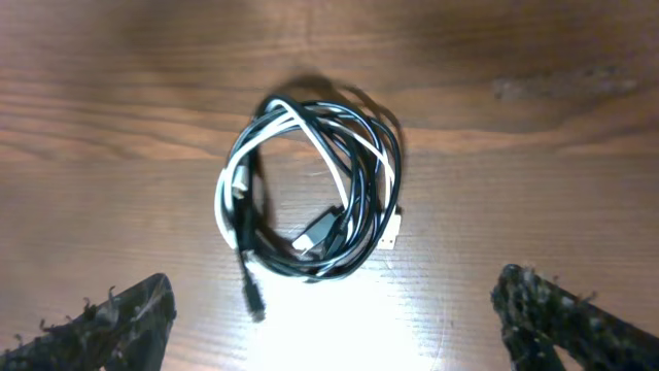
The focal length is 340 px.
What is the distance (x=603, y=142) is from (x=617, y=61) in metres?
0.05

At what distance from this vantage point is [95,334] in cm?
6.6

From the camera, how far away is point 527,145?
0.22 m

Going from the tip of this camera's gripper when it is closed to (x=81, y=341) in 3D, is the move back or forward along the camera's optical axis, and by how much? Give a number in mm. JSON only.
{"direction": "back", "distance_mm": 32}

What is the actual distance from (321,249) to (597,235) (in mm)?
185

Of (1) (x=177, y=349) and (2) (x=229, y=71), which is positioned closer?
(2) (x=229, y=71)

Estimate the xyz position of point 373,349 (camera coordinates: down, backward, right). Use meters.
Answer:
(0.125, -0.252, 0.035)

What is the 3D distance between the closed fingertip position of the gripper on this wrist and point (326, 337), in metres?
0.18

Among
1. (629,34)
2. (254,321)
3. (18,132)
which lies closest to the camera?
(629,34)

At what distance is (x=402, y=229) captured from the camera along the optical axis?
24.2 cm

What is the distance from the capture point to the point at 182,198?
278 mm

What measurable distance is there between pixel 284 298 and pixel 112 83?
0.23 metres

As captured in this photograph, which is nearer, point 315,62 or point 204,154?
point 315,62

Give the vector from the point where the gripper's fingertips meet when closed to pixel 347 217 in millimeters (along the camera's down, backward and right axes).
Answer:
(-11, -138, 15)

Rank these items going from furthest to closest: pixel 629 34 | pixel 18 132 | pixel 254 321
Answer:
1. pixel 18 132
2. pixel 254 321
3. pixel 629 34

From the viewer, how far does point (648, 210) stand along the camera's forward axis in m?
0.21

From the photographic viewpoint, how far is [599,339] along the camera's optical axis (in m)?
0.06

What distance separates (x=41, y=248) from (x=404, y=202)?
336 mm

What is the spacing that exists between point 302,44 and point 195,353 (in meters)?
0.27

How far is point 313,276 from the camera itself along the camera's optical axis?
9.62 inches

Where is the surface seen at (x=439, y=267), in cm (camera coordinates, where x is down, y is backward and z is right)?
(6.0, -23.8, 8.0)

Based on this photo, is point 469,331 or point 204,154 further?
point 204,154

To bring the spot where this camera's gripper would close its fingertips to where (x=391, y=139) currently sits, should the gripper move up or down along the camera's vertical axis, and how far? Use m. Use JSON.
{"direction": "up", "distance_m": 0.066}

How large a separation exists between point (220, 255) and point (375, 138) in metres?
0.16

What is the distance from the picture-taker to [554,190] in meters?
0.22

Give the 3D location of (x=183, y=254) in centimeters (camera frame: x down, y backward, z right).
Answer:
(5.9, -28.1, -12.0)

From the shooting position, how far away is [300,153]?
10.02 inches
